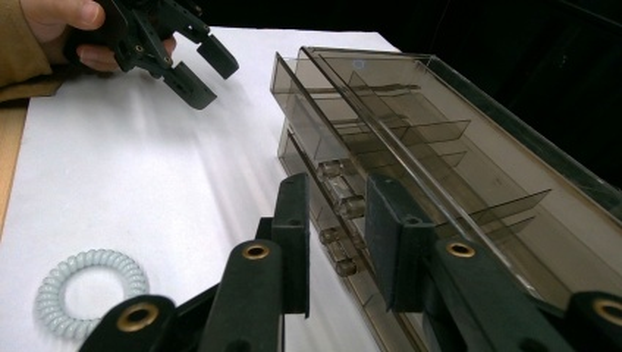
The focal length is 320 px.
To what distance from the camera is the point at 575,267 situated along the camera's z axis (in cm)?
20.2

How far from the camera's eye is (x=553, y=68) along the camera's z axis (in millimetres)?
1158

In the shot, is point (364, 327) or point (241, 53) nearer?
point (364, 327)

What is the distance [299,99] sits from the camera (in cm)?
20.7

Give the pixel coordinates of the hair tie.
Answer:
[135, 282]

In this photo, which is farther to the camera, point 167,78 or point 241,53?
point 241,53

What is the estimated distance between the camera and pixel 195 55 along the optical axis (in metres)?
0.383

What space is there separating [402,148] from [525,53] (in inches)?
52.82

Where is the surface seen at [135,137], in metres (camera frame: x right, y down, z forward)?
(-0.147, -0.034, 0.268)

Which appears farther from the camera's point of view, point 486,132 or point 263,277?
point 486,132

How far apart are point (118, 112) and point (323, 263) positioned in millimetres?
225

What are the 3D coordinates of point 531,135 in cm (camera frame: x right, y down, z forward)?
(15.4, -2.9, 21.9)

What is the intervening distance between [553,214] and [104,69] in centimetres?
38.4

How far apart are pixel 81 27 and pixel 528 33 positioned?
4.582 feet

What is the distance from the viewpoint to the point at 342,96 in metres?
0.189

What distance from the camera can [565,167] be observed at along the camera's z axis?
20.5cm

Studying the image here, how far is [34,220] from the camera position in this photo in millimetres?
200

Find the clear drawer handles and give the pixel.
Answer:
[345, 201]

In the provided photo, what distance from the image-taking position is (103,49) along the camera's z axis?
0.896 feet
